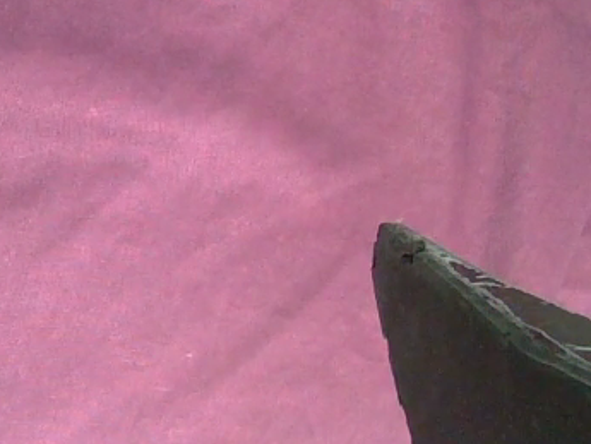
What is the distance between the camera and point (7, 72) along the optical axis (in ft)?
0.693

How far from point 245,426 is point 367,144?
0.402 feet

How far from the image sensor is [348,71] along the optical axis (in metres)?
0.278

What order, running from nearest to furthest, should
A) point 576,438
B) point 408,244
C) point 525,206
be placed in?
point 576,438, point 408,244, point 525,206

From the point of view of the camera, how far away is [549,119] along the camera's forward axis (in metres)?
0.342

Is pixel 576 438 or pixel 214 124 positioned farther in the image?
pixel 214 124

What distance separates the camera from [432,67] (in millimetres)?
299

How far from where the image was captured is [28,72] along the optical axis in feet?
0.704

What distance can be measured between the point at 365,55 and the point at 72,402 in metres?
0.166

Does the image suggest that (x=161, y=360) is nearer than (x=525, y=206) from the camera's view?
Yes

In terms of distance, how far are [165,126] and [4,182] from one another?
57 millimetres

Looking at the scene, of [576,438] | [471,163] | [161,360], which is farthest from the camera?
[471,163]

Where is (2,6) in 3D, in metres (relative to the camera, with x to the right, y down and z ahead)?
(-0.087, -0.064, 0.205)

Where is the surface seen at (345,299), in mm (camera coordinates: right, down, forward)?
(19, 31, 312)

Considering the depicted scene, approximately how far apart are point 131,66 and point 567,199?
22.5 centimetres

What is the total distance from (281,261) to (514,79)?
12.8cm

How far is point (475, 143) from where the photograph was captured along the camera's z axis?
0.323 m

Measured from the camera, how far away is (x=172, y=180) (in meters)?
0.253

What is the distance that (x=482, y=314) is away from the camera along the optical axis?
104 millimetres

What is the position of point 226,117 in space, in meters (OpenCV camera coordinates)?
(-0.025, -0.037, 0.257)

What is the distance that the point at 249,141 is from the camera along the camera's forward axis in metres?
0.265

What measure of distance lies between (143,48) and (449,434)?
0.530 feet

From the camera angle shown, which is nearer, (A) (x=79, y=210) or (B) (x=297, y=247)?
(A) (x=79, y=210)
